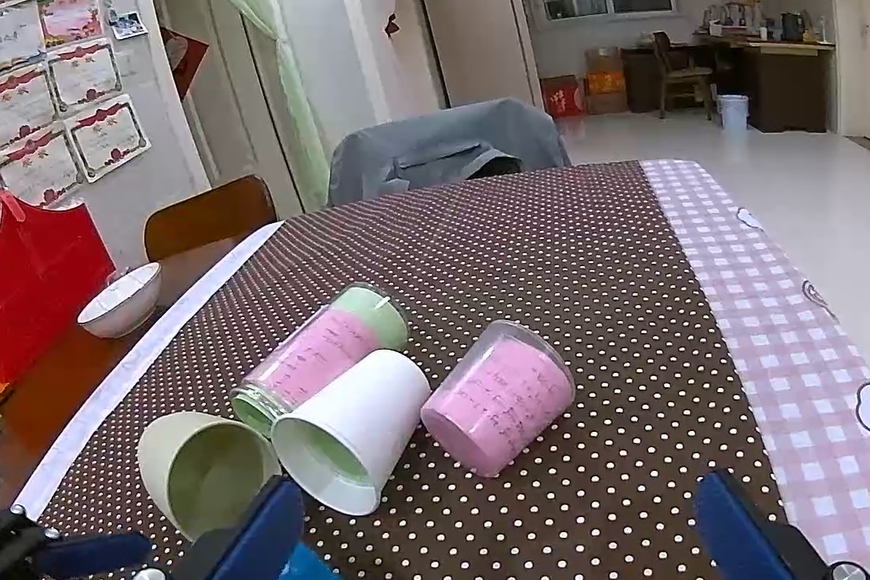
How wide is the white paper cup near (x=343, y=441) from the gripper's point of view in millimetres?
I'd estimate 61 millimetres.
In terms of distance to the camera, which is greater: the white paper cup near (x=343, y=441) or the white bowl?
My answer is the white bowl.
